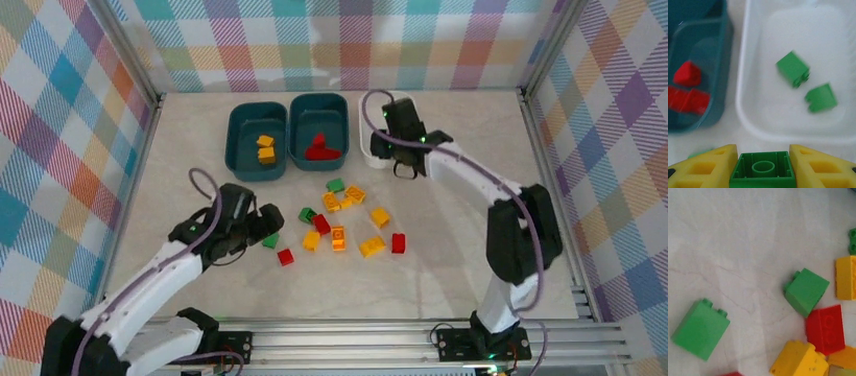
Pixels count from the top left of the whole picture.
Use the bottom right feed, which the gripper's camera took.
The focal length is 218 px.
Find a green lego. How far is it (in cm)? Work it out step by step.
Position in the image: (699, 329)
Opposite edges: (687, 351), (714, 308)
Span in the image = √((714 - 687)² + (351 - 308)²) = 51 px
Physical span ≈ 3.9 cm
Depth = focal length × physical span / span in the image = 218 × 3.9 / 51 = 16.7 cm
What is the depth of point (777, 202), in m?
0.216
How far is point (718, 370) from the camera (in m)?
0.194
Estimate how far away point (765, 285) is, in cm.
21.3
